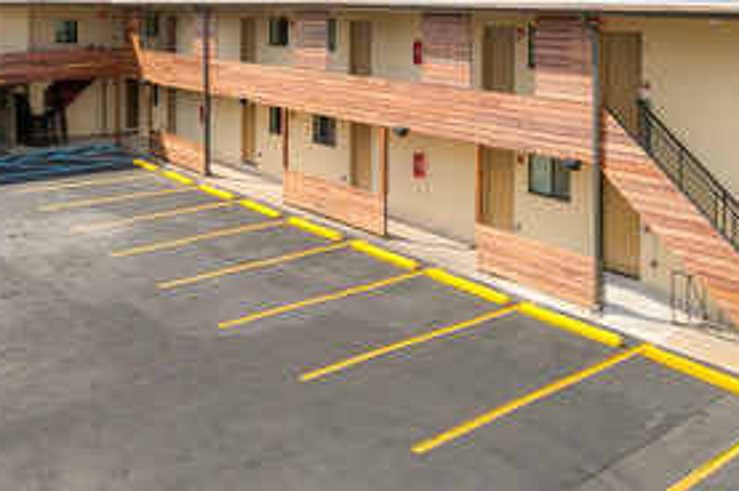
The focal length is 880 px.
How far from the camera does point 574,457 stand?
11.5 m

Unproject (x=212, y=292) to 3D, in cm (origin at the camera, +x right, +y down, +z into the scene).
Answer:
(-316, 88, 1830)

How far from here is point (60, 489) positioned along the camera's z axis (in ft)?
36.4

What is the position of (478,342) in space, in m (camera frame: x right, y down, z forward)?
(1.92, 1.65, 15.45)

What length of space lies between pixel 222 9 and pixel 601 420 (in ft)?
68.2

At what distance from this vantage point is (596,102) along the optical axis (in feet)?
51.7

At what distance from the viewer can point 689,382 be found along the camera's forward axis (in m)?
13.7

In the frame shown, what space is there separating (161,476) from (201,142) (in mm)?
22517

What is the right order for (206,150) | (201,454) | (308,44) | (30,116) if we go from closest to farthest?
(201,454) < (308,44) < (206,150) < (30,116)

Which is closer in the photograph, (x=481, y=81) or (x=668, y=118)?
(x=668, y=118)

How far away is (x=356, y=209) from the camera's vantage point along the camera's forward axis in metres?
23.0

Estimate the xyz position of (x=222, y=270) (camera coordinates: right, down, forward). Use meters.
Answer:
(-3.19, 0.49, 19.74)

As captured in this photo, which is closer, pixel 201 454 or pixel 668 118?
pixel 201 454

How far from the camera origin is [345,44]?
2478cm

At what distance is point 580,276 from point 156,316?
26.5 ft

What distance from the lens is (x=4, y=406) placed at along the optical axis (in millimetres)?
13324

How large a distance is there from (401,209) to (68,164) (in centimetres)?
1470

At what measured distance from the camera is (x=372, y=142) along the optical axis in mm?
24355

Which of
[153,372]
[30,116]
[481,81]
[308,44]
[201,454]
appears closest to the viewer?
[201,454]

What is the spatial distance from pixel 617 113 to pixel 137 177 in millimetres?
17761

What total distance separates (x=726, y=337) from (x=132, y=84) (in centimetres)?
2907

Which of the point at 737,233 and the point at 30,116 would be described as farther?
the point at 30,116

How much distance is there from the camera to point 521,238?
18.2m
